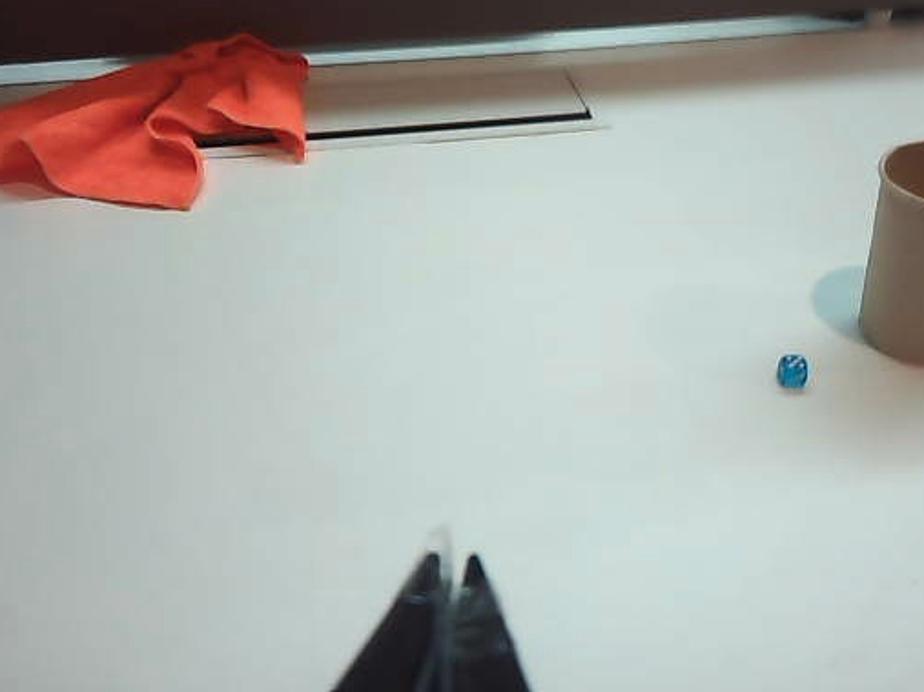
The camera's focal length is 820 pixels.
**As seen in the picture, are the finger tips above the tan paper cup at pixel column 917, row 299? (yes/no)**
No

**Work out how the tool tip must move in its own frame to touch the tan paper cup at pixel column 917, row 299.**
Right: 18.9 cm, down: 12.8 cm, forward: 27.0 cm

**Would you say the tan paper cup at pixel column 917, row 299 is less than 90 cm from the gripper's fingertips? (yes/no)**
Yes

